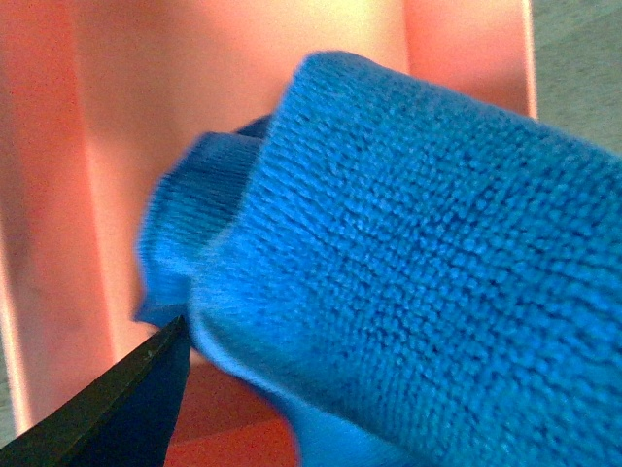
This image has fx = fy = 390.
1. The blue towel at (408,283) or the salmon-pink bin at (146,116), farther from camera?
salmon-pink bin
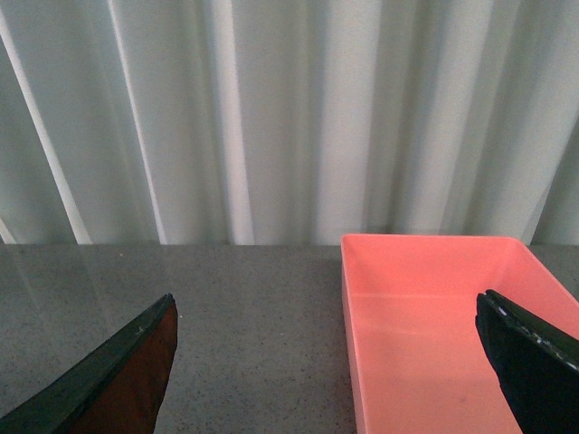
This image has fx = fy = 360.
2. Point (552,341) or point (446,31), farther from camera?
point (446,31)
